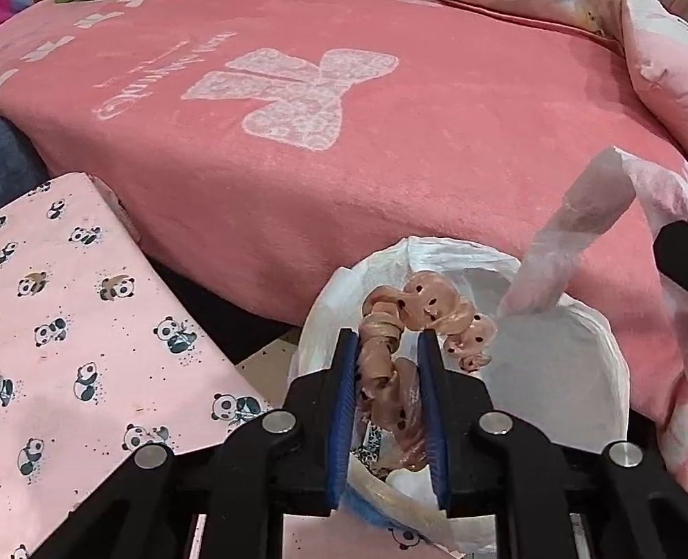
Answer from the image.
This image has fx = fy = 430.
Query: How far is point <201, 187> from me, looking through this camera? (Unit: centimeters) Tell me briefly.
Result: The estimated depth of point <201, 187> from the camera is 42.8 cm.
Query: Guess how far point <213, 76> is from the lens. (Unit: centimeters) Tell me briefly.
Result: Point <213, 76> is at a depth of 49.1 cm.
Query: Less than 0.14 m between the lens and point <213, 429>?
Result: no
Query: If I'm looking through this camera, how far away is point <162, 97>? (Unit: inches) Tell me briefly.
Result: The depth of point <162, 97> is 17.7 in.
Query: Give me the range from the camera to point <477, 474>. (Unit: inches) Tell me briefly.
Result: Along the camera's viewing axis, point <477, 474> is 2.8 in out.
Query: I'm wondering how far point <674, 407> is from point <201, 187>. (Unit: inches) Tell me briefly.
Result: Measured in 3D, the distance from point <201, 187> to point <674, 407> is 22.8 in.
